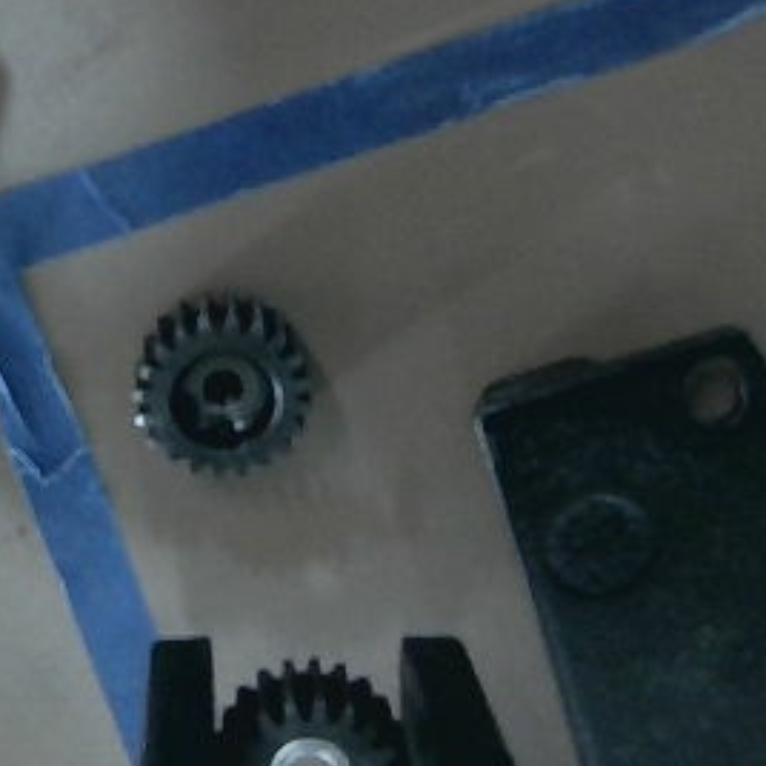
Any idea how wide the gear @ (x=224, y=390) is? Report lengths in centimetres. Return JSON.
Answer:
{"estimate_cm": 2.1}
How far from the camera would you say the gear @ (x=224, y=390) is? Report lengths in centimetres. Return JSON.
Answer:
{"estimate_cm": 16.6}
